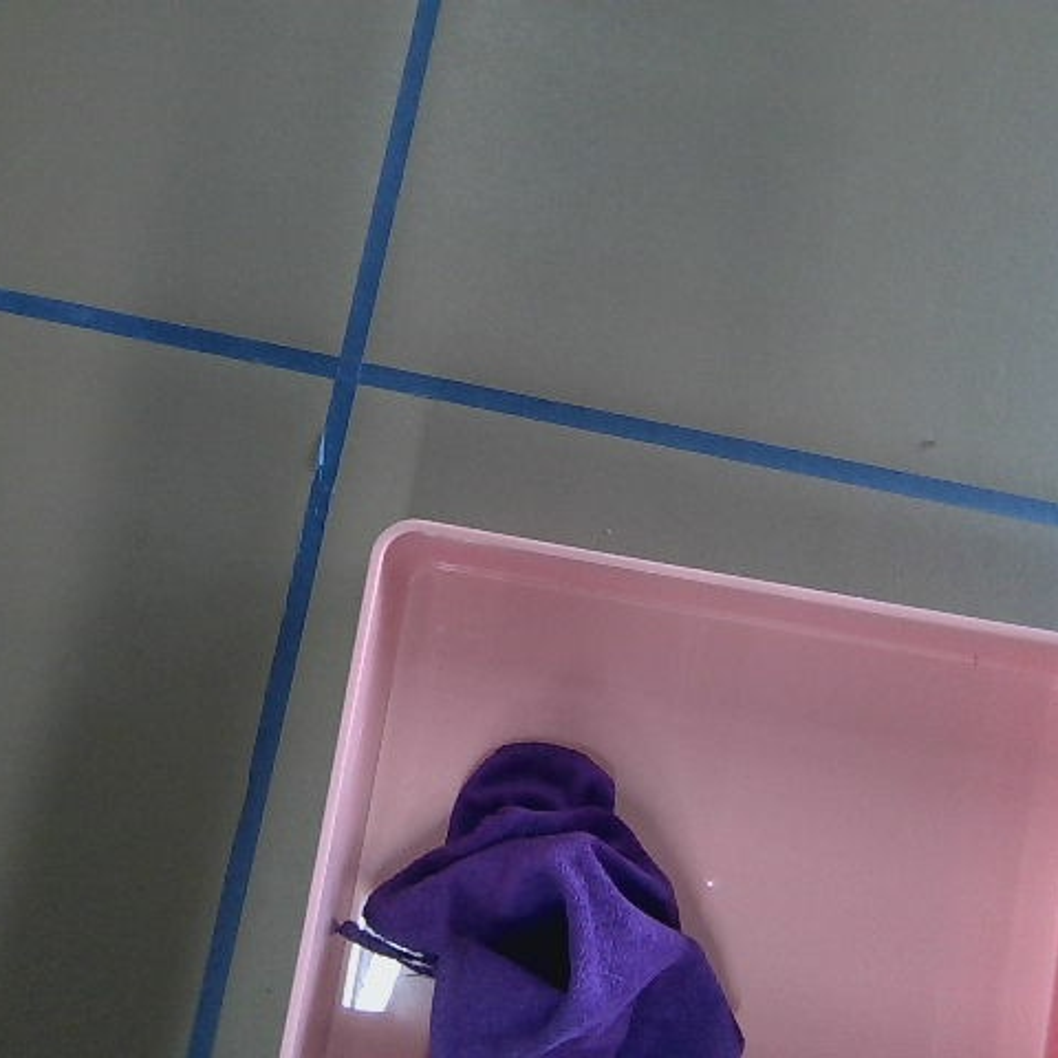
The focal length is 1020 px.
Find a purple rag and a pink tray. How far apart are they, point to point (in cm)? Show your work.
Purple rag: at (538, 915), depth: about 37.1 cm
Pink tray: at (900, 810), depth: about 43.5 cm
Difference in the image plane: about 16.0 cm
Depth difference = 43.5 - 37.1 = 6.4 cm
Straight-line distance = sqrt(difference in the image plane^2 + depth difference^2) = sqrt(16.0^2 + 6.4^2) = 17.2 cm
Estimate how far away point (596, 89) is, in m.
0.463
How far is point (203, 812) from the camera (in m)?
0.434
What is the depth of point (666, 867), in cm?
43.2
